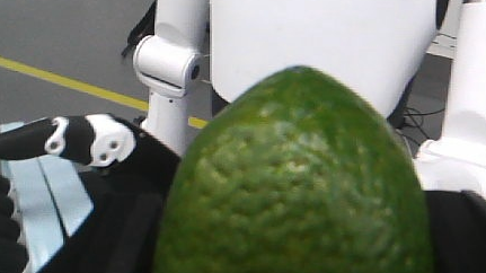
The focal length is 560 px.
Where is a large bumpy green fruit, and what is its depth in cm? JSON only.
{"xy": [292, 263], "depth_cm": 8.9}
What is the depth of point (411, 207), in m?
0.10
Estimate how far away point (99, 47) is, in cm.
279.4
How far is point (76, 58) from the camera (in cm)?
268.5
